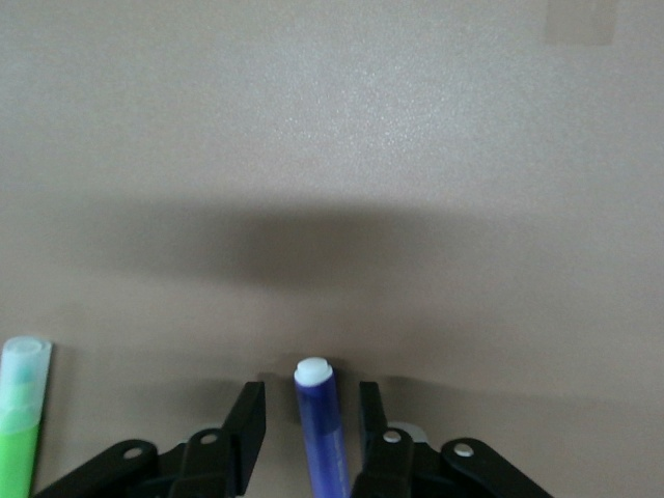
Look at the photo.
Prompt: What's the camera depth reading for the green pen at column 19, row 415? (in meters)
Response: In this image, the depth of the green pen at column 19, row 415 is roughly 0.163m.

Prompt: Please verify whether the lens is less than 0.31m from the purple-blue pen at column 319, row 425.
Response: yes

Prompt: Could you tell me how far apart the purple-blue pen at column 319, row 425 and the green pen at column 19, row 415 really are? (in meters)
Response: From the purple-blue pen at column 319, row 425 to the green pen at column 19, row 415 it is 0.123m.

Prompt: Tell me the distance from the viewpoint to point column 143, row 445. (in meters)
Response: Measured from the camera, point column 143, row 445 is 0.112m away.

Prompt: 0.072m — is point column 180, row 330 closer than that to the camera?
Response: no

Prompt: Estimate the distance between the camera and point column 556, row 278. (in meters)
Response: The camera's distance to point column 556, row 278 comes out to 0.151m.

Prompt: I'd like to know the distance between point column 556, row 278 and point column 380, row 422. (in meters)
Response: The direct distance between point column 556, row 278 and point column 380, row 422 works out to 0.086m.

